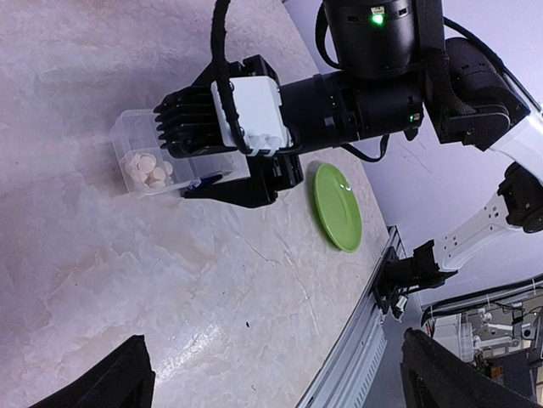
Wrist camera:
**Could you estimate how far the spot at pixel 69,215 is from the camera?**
174mm from the camera.

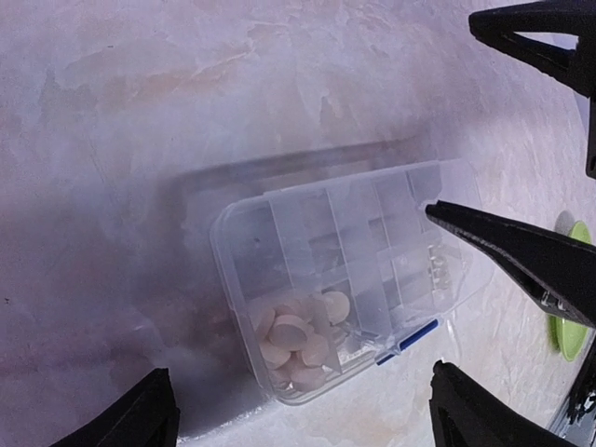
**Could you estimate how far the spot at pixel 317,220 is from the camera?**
128mm from the camera.

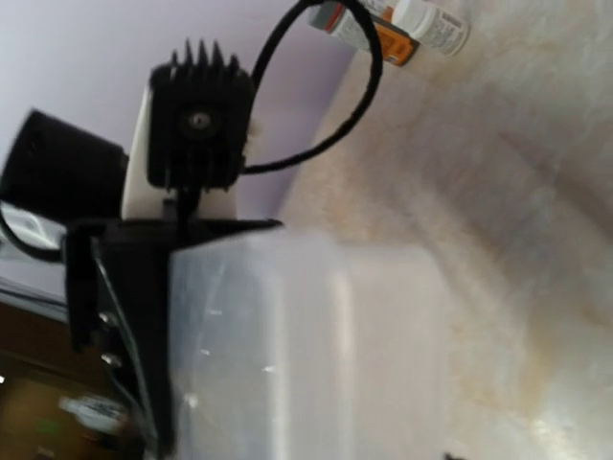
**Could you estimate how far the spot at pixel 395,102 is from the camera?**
482mm from the camera.

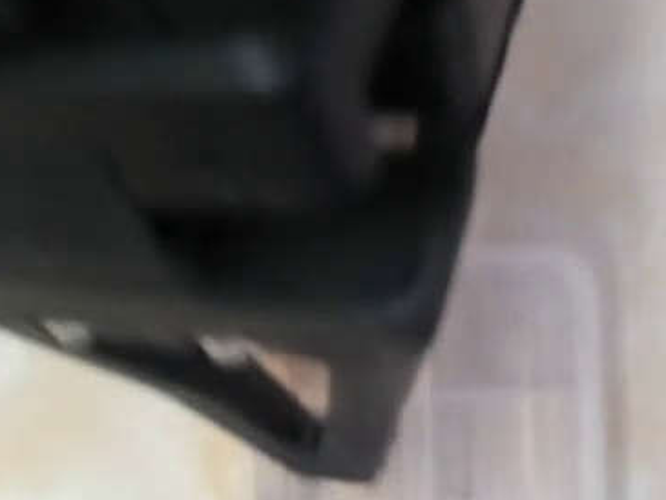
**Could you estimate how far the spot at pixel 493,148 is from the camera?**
194mm from the camera.

